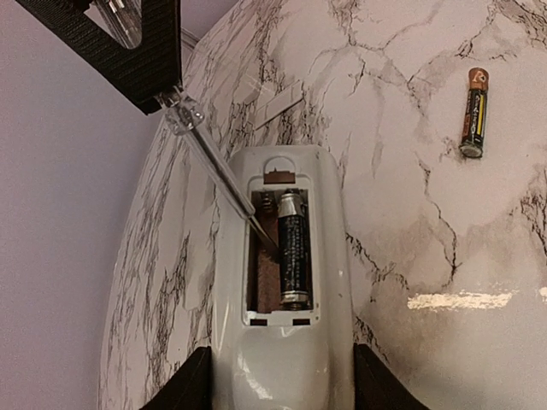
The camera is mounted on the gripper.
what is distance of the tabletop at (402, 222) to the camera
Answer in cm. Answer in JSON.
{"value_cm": 11.7}
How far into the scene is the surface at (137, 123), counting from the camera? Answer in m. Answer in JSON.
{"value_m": 0.591}
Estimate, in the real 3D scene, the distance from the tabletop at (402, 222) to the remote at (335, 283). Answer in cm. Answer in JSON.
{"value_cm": 4.6}
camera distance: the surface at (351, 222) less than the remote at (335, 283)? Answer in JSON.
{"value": false}
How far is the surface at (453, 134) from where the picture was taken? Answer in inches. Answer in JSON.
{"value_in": 4.3}
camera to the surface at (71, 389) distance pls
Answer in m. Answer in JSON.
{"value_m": 0.390}
